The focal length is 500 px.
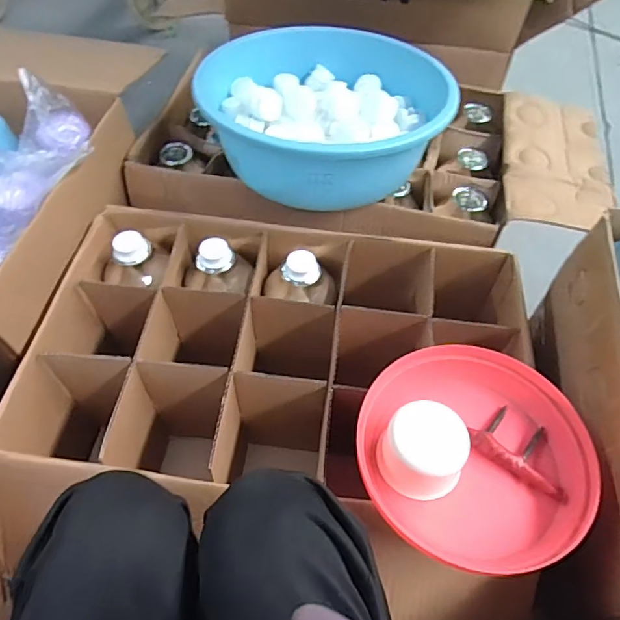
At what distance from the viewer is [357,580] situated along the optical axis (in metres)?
0.33

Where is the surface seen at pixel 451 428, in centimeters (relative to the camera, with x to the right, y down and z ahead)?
(13.8, 11.6, 48.9)

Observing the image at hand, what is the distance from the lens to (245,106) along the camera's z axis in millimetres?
738

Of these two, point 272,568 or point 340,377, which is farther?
point 340,377

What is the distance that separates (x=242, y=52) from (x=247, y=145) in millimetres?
223

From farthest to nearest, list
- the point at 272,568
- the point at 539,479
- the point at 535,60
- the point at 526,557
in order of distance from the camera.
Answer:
the point at 535,60
the point at 539,479
the point at 526,557
the point at 272,568

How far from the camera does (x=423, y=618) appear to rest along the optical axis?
0.52 meters

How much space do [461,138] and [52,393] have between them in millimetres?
760

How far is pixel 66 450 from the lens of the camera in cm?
72.6

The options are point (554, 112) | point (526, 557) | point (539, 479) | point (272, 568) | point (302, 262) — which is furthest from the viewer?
point (554, 112)

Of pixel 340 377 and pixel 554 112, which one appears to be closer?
pixel 340 377

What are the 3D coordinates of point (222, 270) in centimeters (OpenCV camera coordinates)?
(-12.2, -5.5, 69.9)

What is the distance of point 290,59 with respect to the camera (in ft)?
2.71

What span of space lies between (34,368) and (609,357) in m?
0.65

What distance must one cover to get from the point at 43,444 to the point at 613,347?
679 mm

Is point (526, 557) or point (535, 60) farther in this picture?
point (535, 60)

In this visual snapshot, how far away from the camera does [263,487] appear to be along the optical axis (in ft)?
1.08

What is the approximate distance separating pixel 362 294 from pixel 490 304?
194 mm

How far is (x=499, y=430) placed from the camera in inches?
21.89

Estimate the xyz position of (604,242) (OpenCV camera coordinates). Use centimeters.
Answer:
(34.4, -7.9, 58.7)

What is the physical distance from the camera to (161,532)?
32.5 centimetres

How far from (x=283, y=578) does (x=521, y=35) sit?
102.8 cm

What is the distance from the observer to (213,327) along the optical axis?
788 mm
